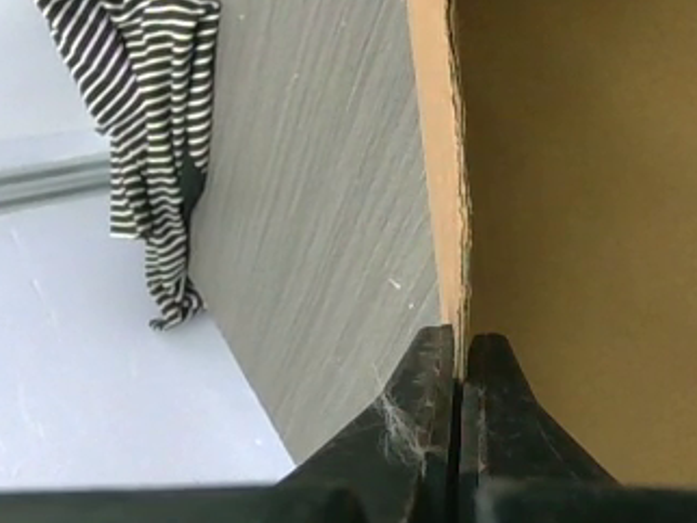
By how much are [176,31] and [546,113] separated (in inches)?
18.95

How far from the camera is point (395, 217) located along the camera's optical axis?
47.8cm

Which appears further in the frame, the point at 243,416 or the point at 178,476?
the point at 243,416

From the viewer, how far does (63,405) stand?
727 mm

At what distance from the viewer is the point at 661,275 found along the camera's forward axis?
0.18 meters

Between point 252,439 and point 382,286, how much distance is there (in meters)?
0.30

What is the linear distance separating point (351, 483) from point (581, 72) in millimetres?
117

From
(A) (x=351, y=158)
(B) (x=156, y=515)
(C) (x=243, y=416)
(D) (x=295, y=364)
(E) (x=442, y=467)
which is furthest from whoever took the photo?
(C) (x=243, y=416)

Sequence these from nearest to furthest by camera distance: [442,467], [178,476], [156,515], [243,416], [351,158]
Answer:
[156,515] → [442,467] → [351,158] → [178,476] → [243,416]

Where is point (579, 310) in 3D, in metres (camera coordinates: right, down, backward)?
(0.050, 0.011, -0.181)

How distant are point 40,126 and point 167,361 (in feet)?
0.81

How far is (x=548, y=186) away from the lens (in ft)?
0.57

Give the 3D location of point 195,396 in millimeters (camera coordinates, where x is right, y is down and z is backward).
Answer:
(-130, 117, -763)

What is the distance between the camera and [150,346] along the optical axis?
0.78 m

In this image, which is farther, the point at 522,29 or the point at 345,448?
the point at 522,29

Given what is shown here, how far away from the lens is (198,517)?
3.6cm

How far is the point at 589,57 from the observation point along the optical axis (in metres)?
0.17

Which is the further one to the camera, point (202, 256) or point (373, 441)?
point (202, 256)

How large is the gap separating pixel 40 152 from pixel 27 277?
0.409 feet

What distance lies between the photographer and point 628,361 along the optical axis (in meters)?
0.19

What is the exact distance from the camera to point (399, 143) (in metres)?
0.46

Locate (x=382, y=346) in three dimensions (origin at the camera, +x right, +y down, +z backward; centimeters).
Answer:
(2.2, 5.2, -52.6)

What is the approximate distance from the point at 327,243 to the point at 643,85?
382 millimetres
